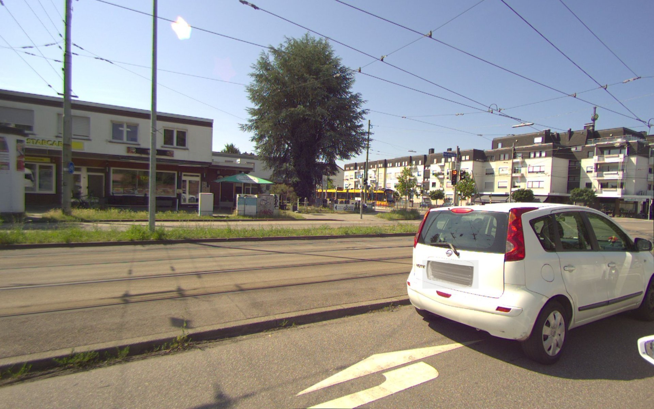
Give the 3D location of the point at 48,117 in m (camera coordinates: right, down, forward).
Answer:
(-18.07, -5.52, 21.56)

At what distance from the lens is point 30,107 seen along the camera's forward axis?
21116 mm

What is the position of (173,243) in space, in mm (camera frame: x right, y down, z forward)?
(-4356, 976, 9356)

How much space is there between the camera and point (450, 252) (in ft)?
11.8

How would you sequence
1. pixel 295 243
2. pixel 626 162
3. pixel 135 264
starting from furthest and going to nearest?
1. pixel 626 162
2. pixel 295 243
3. pixel 135 264

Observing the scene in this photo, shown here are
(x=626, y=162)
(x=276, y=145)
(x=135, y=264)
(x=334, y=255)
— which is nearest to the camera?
(x=135, y=264)

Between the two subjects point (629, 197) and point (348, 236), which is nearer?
point (348, 236)

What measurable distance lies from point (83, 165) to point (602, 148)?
75871 millimetres

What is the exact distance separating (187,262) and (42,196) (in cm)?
2333

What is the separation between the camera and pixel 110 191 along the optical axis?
25146 millimetres

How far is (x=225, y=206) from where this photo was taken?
92.0 feet

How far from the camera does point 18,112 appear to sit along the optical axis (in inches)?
823

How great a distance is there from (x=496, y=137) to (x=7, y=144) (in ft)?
258

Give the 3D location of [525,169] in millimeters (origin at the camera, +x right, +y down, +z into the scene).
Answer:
(38024, -6906, 65263)

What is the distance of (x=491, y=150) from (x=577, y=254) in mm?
75907

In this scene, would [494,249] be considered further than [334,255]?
No

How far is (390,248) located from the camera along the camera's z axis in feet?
33.0

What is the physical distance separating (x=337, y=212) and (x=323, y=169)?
12.7 m

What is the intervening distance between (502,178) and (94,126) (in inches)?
2715

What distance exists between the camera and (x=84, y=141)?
74.0ft

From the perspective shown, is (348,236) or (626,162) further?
(626,162)

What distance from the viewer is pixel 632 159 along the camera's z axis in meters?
56.4

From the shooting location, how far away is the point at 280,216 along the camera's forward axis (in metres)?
22.6
